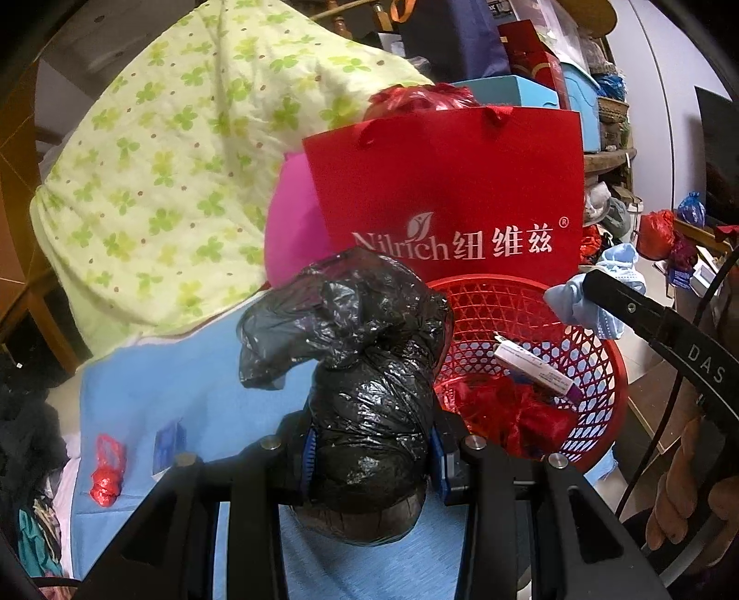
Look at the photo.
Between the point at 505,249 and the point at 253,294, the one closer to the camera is the point at 505,249.
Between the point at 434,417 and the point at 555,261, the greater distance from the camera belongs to the point at 555,261.
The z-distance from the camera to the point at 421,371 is 9.8 centimetres.
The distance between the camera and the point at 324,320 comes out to 9.3 centimetres.
